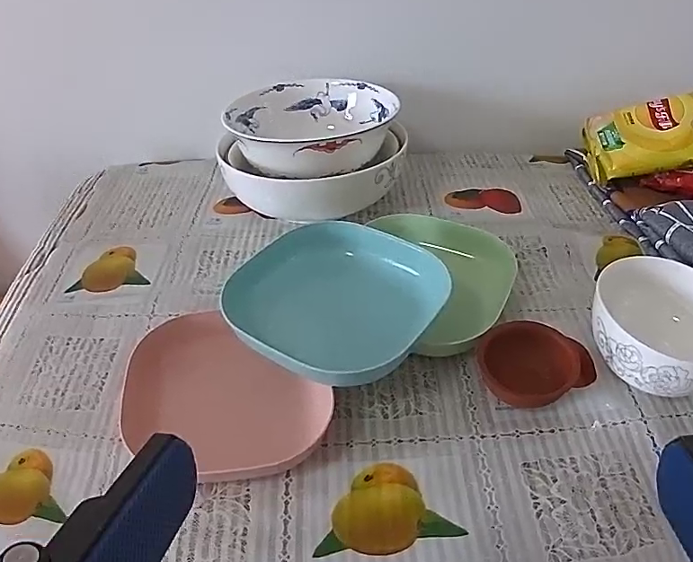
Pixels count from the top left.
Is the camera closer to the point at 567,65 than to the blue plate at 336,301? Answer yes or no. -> no
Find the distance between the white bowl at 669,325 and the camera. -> roughly 37.9 cm
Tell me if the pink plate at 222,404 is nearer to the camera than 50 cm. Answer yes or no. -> yes
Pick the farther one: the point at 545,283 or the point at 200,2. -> the point at 200,2
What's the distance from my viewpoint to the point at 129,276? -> roughly 48.9 cm
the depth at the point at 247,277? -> roughly 39.6 cm
